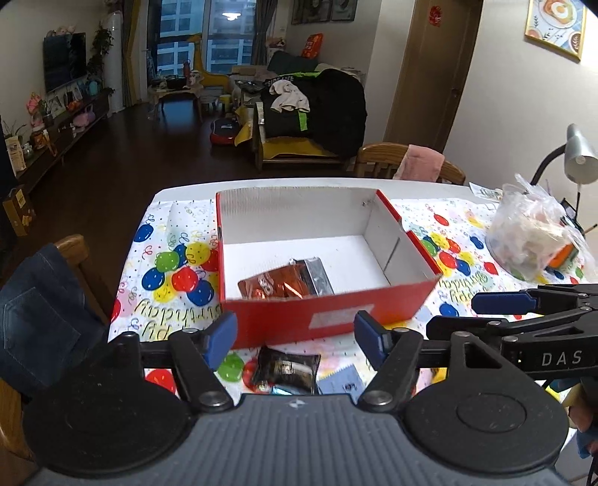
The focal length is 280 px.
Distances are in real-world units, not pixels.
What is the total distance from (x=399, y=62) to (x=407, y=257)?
87.10 inches

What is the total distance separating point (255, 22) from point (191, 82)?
1937mm

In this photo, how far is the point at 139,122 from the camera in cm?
301.8

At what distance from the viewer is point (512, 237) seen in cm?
49.8

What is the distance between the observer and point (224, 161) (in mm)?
2289

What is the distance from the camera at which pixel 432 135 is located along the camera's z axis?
2462 mm

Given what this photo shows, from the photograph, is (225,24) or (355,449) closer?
(355,449)

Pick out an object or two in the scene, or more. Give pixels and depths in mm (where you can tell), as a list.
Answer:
- red cardboard box (325,318): 325 mm
- orange foil snack bag (279,286): 365 mm
- grey desk lamp (578,153)
- black snack packet (288,368): 306 mm

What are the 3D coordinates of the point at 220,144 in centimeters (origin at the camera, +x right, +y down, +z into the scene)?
(-73.4, -101.8, 253.4)

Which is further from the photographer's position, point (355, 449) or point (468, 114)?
point (468, 114)

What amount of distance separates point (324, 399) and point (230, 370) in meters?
0.295

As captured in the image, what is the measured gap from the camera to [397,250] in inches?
16.98

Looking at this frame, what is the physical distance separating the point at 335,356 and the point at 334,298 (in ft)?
0.348

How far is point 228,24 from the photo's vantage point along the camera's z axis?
11.259 ft

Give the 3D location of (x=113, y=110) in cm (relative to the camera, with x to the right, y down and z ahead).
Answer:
(-286.6, -217.4, 330.6)

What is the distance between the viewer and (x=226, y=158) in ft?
7.627

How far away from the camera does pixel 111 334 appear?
32.1 cm
